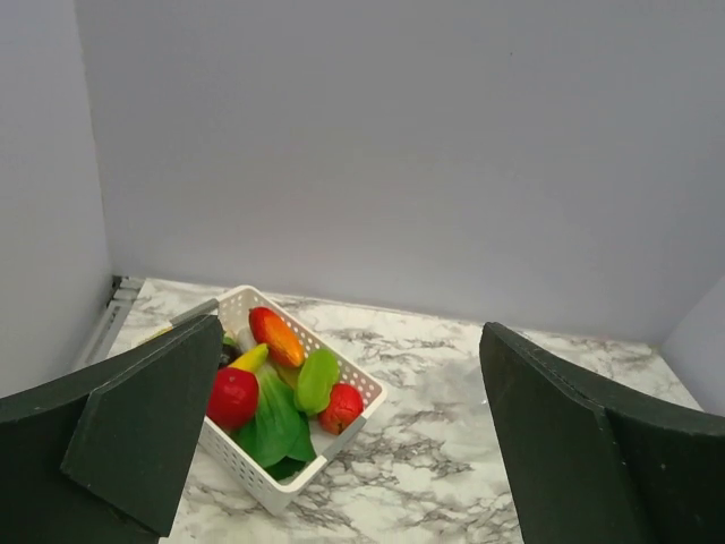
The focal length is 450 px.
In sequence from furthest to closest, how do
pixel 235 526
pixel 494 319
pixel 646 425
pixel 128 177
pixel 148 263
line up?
pixel 494 319, pixel 148 263, pixel 128 177, pixel 235 526, pixel 646 425

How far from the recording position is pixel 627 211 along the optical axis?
801 millimetres

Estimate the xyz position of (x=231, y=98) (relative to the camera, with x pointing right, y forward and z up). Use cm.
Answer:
(-19.2, 63.2, 25.7)

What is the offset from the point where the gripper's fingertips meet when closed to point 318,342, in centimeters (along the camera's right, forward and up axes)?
(-6.3, 51.6, -7.9)

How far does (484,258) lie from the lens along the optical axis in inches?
33.11

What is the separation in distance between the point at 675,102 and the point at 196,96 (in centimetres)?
72.7

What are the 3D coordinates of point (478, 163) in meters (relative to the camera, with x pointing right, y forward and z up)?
(0.184, 0.722, 0.185)

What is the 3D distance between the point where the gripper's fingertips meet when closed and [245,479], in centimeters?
45.4

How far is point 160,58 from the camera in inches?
23.38

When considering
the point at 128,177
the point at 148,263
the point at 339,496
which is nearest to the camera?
the point at 339,496

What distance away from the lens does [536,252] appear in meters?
0.841

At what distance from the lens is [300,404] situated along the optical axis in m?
0.585

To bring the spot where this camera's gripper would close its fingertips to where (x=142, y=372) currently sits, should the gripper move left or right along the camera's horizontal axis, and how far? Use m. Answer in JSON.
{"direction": "left", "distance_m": 0.043}

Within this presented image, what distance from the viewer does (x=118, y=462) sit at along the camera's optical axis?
0.089 m

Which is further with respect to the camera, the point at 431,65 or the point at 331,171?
the point at 331,171

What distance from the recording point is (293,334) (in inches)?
25.17

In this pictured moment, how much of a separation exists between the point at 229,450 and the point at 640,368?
34.16 inches

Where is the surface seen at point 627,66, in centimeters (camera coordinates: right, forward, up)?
(38.5, 64.6, 31.1)

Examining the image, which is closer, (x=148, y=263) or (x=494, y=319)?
(x=148, y=263)

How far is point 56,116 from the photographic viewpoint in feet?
1.761

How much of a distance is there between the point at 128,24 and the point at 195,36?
8.3 cm

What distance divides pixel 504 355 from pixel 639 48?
714 mm

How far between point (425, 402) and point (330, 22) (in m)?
0.579

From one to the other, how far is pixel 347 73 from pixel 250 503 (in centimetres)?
58.0

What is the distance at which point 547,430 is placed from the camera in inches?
3.63

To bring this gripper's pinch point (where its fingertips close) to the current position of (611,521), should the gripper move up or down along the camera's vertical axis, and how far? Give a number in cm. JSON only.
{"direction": "down", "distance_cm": 2.1}
